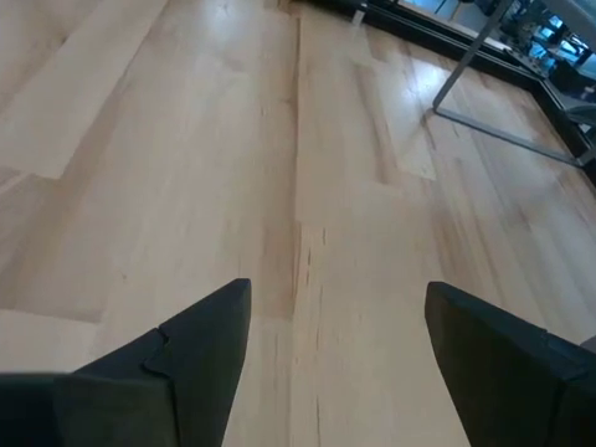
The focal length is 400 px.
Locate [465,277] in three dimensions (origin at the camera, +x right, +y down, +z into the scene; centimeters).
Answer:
(12.3, 4.0, 29.3)

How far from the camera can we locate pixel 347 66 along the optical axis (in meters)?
0.448

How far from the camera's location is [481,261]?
1.023 feet

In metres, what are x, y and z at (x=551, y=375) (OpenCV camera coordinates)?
(0.038, 0.023, 0.059)

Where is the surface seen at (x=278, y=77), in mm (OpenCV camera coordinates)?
(-18, -138, 381)

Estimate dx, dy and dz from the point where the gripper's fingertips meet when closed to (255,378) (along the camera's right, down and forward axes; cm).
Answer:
(-3.4, 5.5, 8.5)

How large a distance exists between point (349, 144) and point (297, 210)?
0.348ft

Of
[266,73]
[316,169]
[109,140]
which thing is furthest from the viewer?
[266,73]

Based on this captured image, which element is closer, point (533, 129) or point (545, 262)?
point (545, 262)

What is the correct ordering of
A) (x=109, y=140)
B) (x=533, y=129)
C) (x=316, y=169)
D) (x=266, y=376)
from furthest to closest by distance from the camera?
1. (x=533, y=129)
2. (x=316, y=169)
3. (x=109, y=140)
4. (x=266, y=376)

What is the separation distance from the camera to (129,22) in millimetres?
353

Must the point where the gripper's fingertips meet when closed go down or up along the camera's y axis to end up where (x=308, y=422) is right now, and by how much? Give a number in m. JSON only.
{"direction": "down", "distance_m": 0.075}

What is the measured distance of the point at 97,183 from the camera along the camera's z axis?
234 millimetres

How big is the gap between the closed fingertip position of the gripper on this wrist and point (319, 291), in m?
0.133

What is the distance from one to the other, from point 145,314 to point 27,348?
0.158 ft

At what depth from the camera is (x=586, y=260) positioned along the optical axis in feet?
1.211

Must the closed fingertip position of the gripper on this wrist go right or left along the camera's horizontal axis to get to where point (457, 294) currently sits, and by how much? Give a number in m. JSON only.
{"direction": "right", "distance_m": 0.024}

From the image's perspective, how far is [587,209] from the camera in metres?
0.439

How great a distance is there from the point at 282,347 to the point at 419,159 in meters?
0.241

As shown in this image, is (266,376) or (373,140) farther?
(373,140)

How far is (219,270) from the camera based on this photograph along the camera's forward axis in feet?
0.739

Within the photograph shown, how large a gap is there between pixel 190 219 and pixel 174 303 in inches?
2.23

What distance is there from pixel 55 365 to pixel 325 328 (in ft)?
0.426

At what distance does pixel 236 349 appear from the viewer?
91 millimetres

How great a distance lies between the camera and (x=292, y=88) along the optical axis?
1.238 feet

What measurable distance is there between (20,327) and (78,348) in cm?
2.6

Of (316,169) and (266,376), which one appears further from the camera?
(316,169)
